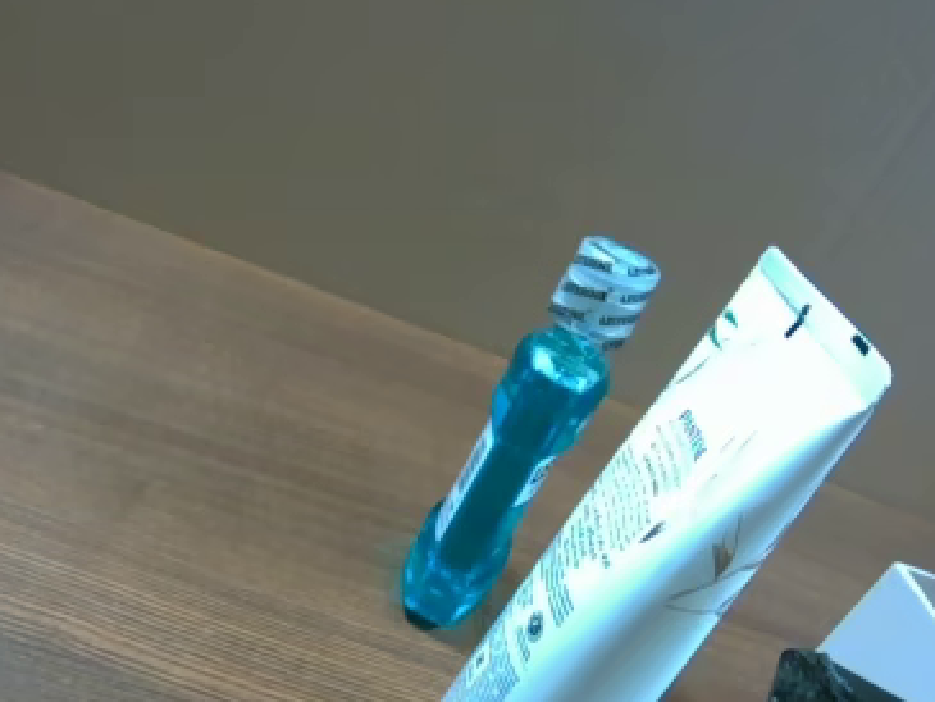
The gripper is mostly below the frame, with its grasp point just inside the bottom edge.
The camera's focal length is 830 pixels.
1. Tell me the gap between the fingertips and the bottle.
9.1 inches
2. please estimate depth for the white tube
7.2 inches
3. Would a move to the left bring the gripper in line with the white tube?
No
